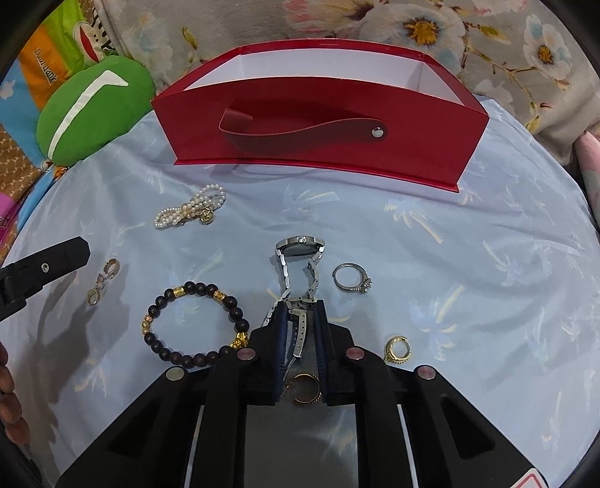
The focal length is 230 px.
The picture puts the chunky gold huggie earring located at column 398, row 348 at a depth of 11.2 cm.
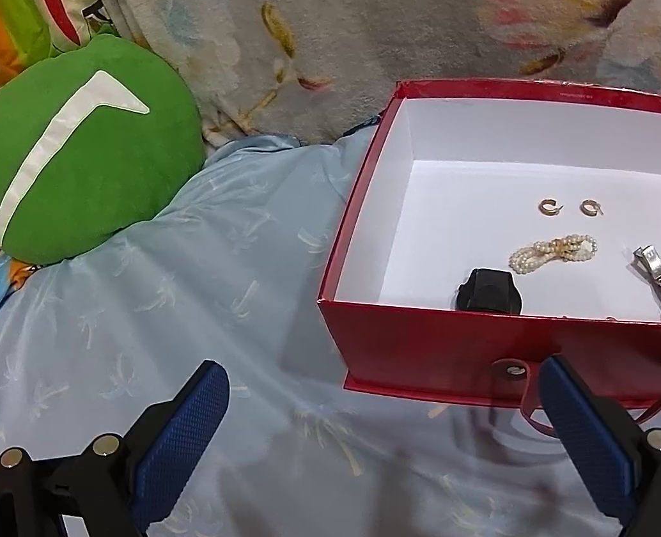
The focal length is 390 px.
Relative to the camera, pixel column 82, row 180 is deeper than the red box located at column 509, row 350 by 24.0 cm.
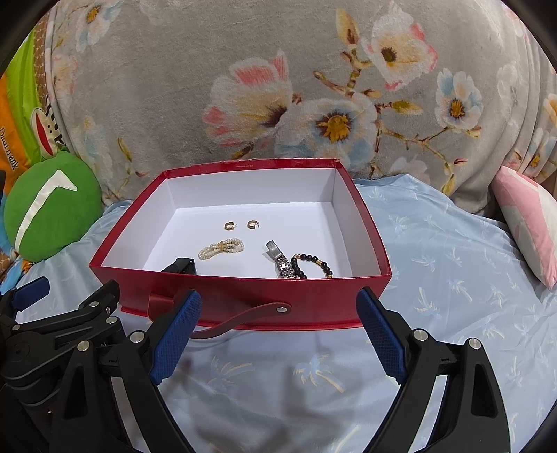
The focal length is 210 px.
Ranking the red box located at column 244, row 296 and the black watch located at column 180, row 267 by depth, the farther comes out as the black watch.
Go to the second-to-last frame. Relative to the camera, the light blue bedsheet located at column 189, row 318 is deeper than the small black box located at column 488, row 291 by 7.5 cm.
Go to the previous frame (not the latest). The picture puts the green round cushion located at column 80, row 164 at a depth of 40.3 cm.
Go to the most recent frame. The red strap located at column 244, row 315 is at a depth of 18.1 cm.
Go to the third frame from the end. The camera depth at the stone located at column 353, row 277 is 14.1 cm.
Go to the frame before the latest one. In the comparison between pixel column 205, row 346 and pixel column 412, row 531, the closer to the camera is pixel column 412, row 531.
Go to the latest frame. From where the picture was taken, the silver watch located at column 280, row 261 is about 28.6 cm away.
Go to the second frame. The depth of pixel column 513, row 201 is 31.2 cm.
